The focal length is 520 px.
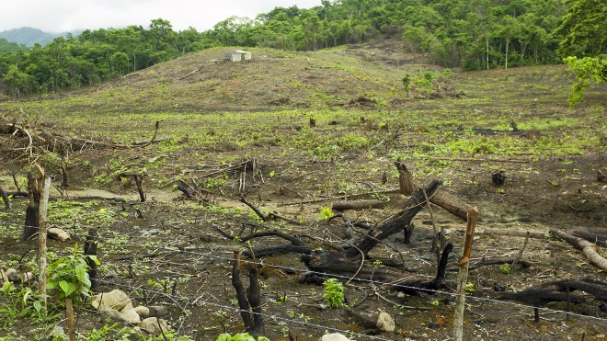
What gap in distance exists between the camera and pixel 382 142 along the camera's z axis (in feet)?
56.8

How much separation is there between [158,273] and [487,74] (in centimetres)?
4992

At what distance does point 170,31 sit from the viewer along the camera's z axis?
76.4 metres

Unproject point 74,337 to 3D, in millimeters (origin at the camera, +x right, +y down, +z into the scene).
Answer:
(-2018, 1472, 4574)

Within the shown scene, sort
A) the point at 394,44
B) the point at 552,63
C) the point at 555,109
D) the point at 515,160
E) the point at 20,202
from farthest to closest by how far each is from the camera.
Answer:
1. the point at 394,44
2. the point at 552,63
3. the point at 555,109
4. the point at 515,160
5. the point at 20,202

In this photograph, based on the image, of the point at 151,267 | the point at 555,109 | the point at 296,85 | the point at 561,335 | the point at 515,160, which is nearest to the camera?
the point at 561,335

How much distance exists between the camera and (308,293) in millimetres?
6711

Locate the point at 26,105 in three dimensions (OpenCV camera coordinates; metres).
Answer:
(-20.76, -4.89, 38.94)

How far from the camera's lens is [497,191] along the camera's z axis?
38.9ft

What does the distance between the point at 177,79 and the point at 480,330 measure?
41.2 meters

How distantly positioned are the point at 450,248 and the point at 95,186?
34.1 feet

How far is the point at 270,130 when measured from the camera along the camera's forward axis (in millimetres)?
21062

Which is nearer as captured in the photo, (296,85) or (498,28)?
(296,85)

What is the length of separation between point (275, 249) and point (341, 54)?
5355cm

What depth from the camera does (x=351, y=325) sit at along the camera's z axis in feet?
19.3

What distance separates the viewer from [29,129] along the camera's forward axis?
14.3 metres

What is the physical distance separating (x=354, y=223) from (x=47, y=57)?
59093 mm

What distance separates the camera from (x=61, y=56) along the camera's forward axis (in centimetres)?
5909

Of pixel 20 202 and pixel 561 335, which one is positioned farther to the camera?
pixel 20 202

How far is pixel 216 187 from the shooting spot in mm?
12680

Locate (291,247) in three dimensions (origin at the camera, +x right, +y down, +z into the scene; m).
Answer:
(-0.19, 1.16, 7.78)

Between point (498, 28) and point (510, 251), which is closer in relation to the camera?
point (510, 251)

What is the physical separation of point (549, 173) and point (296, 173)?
20.9ft
